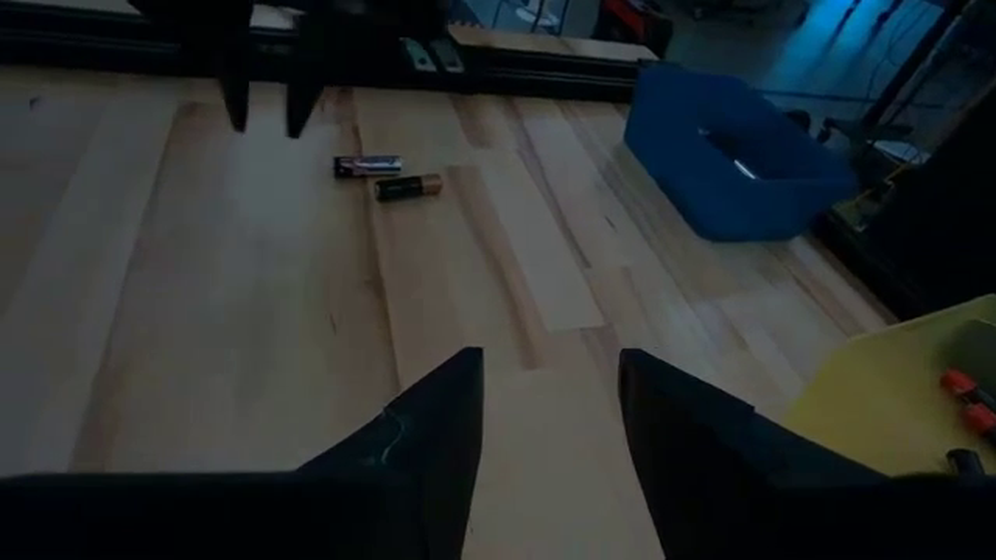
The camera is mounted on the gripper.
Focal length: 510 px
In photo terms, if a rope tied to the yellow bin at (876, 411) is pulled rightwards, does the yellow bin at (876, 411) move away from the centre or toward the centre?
away from the centre

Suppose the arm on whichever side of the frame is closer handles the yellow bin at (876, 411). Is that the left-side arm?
no

